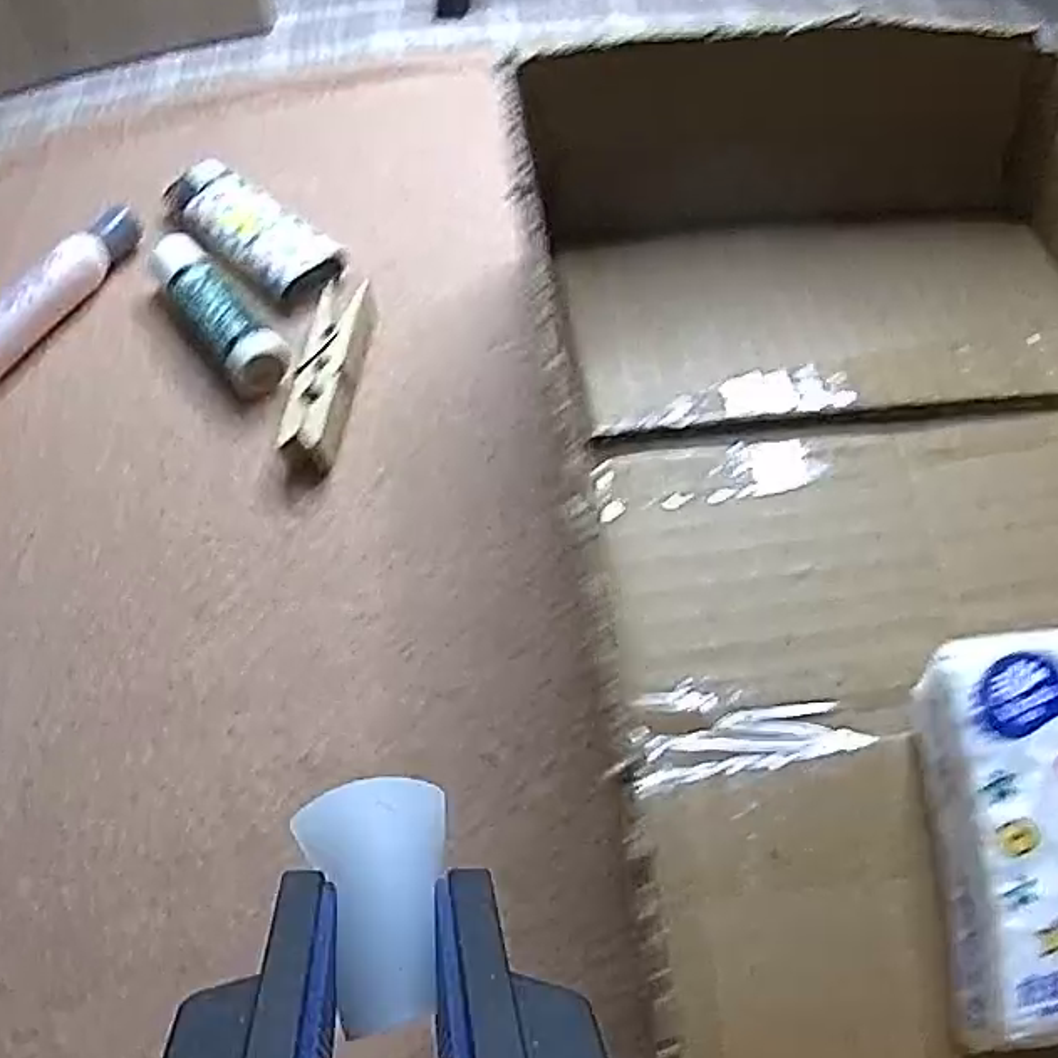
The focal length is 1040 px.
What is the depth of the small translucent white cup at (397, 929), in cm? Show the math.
True size ~ 3.2 cm
Endpoints: (359, 781), (422, 1021)
Size in the image = sqrt((422 - 359)**2 + (1021 - 781)**2) = 248 px
Depth = focal length * true size / size in the image = 1040 * 3.2 / 248 = 13.4 cm
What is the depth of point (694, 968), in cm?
17.8
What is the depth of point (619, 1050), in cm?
17.9
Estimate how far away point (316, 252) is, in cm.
28.8
